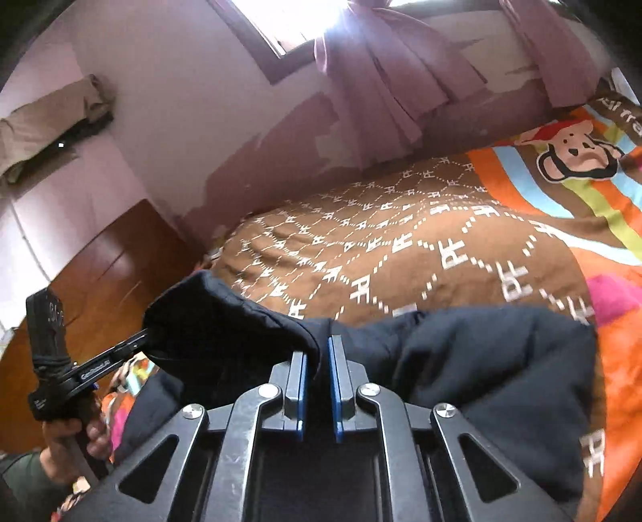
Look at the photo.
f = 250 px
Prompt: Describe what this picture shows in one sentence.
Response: A gripper holds part of a dark cloth over a bed with a colourful patterned cover, while a hand holding a black device is visible at the left and a curtained window is at the top.

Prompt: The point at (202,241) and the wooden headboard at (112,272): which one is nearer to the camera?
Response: wooden headboard at (112,272)

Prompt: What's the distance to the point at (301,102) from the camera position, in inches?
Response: 25.6

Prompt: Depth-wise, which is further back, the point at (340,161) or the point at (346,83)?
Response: point at (340,161)

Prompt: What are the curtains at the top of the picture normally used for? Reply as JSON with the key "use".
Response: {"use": "covering a window to block light and give privacy"}

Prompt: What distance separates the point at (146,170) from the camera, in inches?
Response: 36.5

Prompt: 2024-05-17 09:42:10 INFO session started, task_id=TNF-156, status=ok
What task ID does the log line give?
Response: TNF-156

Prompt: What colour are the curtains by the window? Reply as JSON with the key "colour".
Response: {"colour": "pinkish purple"}

